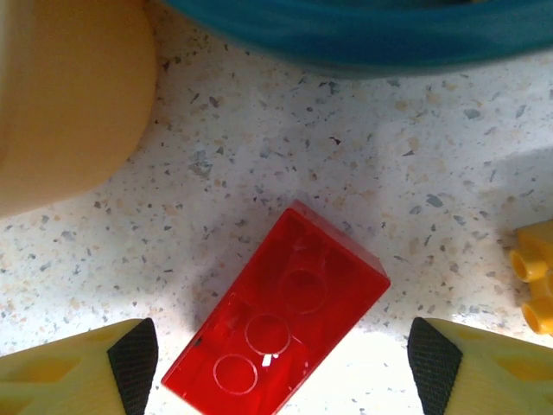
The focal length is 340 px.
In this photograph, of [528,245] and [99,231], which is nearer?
[528,245]

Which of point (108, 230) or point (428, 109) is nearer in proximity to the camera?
point (428, 109)

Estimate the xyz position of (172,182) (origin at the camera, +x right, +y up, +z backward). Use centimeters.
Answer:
(-3.4, 0.9, -11.0)

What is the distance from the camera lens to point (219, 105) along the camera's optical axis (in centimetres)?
10.4

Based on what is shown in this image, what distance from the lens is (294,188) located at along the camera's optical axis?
0.105m

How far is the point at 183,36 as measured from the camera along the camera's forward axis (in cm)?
10.2

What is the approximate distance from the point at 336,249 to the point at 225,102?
2.22 inches

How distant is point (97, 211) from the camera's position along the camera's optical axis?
0.116 m

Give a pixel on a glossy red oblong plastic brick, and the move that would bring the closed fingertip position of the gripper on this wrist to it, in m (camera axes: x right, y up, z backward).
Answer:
(276,341), offset (-0.002, 0.000, 0.003)

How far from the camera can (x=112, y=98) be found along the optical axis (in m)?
0.073

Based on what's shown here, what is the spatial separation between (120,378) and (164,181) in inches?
2.33

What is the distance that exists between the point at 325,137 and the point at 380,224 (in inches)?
1.24

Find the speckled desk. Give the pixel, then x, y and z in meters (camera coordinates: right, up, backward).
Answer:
(346,173), at (0.021, 0.011, -0.102)

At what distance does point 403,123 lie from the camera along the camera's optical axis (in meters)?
0.098

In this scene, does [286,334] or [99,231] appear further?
[99,231]

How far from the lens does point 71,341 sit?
7.6cm

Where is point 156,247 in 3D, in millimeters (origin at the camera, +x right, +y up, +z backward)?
(-41, -12, -115)

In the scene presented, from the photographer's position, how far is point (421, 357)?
0.086 metres

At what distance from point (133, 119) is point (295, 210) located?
1.94 inches

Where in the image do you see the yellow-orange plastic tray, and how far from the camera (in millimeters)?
[60,95], 55 millimeters
